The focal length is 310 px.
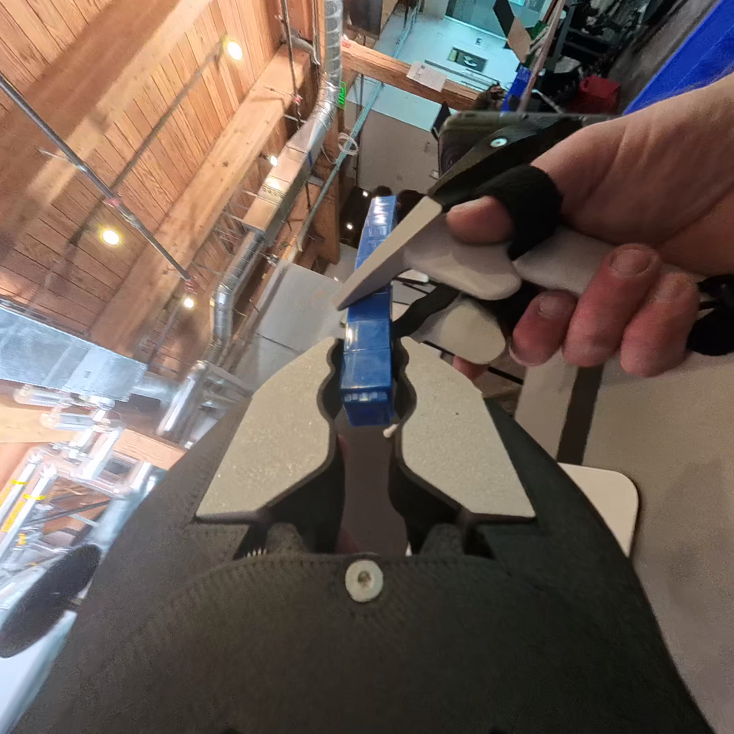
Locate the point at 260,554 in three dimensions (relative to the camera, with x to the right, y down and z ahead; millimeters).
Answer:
(-22, 38, 63)

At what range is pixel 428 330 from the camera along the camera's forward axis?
18.5 centimetres

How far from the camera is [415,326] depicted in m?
0.19

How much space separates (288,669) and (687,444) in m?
0.37

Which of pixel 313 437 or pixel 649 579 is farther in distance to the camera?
pixel 649 579

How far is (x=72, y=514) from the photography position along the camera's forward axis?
2.82 m

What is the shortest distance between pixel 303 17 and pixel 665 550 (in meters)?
5.27

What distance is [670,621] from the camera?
0.23 meters

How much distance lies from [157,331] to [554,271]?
13.788ft

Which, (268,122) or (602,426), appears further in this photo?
(268,122)

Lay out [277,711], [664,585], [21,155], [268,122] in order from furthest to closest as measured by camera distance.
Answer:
[268,122]
[21,155]
[664,585]
[277,711]

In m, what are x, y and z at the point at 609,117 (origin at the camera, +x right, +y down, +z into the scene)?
(0.123, -0.127, 0.156)

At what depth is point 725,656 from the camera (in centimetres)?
19.6

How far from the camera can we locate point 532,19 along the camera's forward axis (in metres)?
4.22

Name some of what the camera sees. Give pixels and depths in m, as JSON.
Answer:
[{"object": "long blue segmented bar", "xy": [367, 373], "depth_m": 0.116}]

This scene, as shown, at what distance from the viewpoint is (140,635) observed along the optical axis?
1.71 inches

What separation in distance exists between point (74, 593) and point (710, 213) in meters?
2.21

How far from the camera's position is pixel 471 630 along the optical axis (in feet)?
0.14
